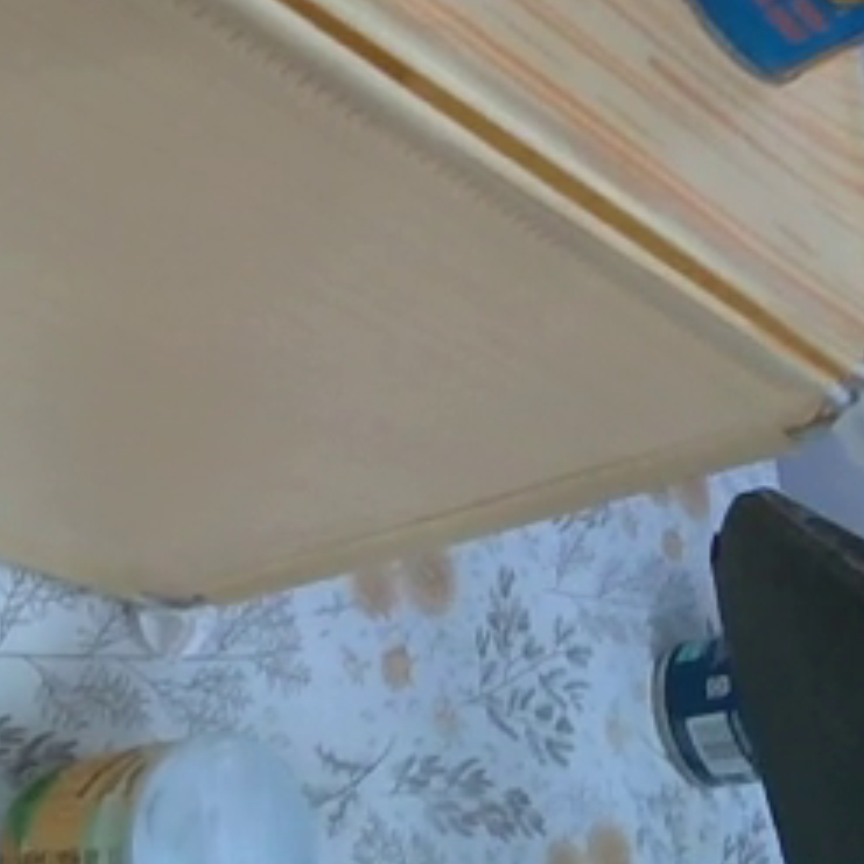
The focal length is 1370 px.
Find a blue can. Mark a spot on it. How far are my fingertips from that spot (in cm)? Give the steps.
Where the fingertips would meet: at (294, 517), depth ≈ 14.9 cm
Blue can: at (694, 690), depth ≈ 76.6 cm
Ahead = object depth - fingertip depth = 76.6 - 14.9 = 61.7 cm
Right of the fingertips ≈ 21.0 cm
Down from the fingertips ≈ 17.6 cm
Straight-line distance = √(ahead² + right² + down²) = √(61.7² + 21.0² + 17.6²) = 67.5 cm
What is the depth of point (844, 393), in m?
0.334
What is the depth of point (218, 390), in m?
0.357
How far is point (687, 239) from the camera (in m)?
0.293
